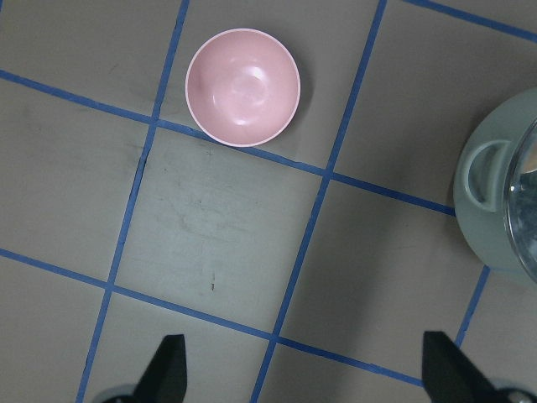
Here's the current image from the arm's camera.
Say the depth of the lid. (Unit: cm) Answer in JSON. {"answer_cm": 39.1}
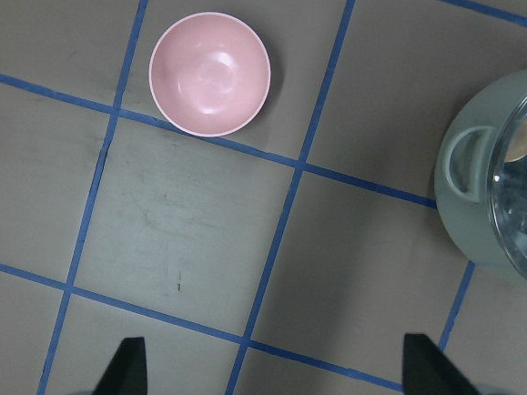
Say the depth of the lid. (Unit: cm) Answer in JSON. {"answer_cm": 40.5}
